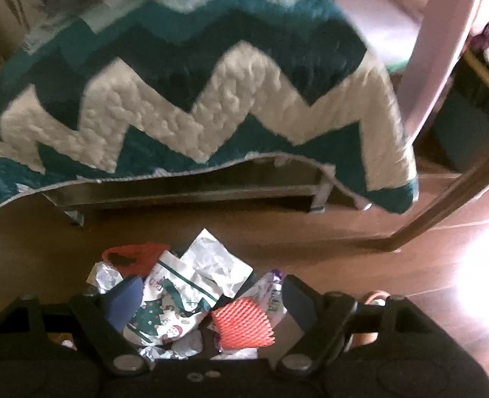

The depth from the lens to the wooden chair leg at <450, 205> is 13.5 inches.
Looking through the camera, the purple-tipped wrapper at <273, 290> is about 18.6 inches away.
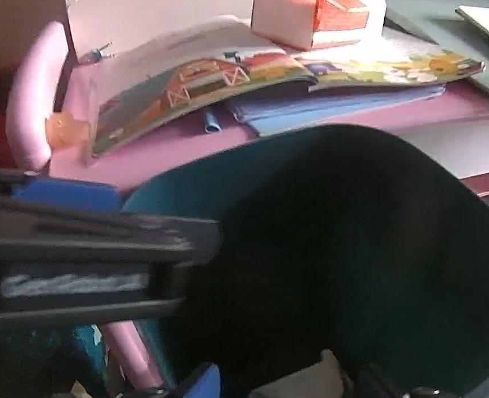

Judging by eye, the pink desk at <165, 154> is 12.2 inches from the camera.
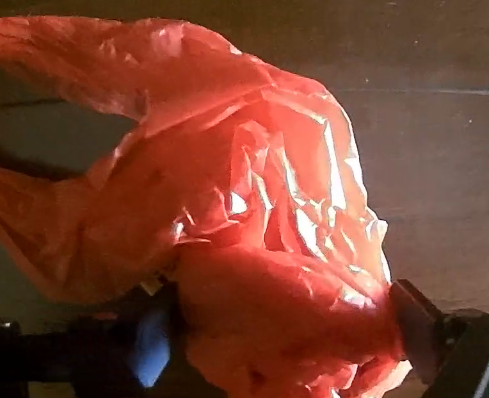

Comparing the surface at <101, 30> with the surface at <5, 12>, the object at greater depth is the surface at <5, 12>.
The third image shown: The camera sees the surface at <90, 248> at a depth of 5.5 inches.
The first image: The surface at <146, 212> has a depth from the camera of 24.7 inches.
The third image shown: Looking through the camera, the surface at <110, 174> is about 5.5 inches away.
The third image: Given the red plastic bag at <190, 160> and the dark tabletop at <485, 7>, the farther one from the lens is the dark tabletop.
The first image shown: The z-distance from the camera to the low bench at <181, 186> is 20.6 inches.
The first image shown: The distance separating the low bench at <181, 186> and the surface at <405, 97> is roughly 16.2 inches.
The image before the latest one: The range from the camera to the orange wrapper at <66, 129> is 13.6 inches.
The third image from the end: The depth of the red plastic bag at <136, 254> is 21.2 inches.
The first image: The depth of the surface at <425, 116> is 13.0 inches.
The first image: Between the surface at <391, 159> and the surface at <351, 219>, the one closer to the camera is the surface at <391, 159>.
